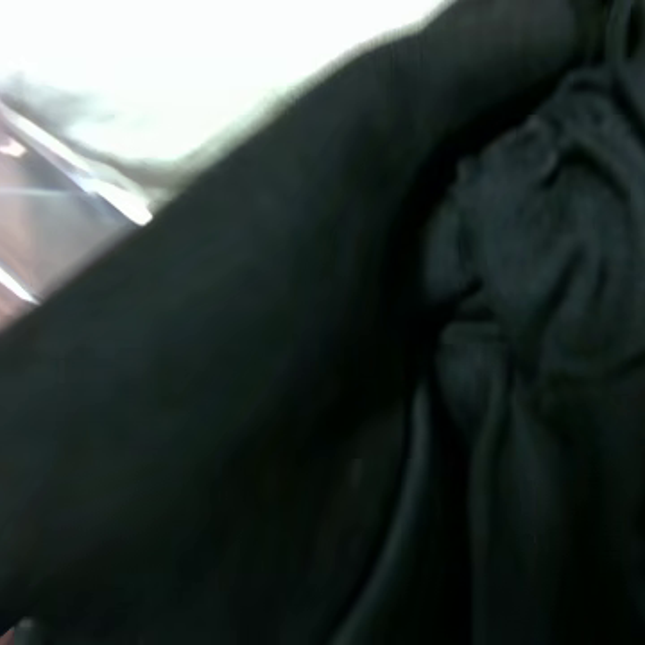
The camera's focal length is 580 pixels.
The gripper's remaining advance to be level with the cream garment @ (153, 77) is 3.2 in.
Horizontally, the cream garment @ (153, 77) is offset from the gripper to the left.
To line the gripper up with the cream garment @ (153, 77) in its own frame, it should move 2.4 in to the left and 2.6 in up.
